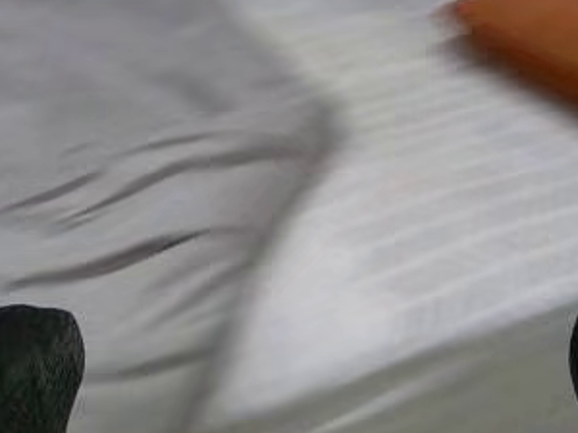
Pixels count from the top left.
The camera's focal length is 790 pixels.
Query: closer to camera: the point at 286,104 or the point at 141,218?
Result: The point at 141,218.
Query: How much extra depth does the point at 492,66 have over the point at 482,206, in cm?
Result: 28.2 cm.
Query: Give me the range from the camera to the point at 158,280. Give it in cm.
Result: 55.8 cm.
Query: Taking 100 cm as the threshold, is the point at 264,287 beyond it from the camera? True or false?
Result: False.
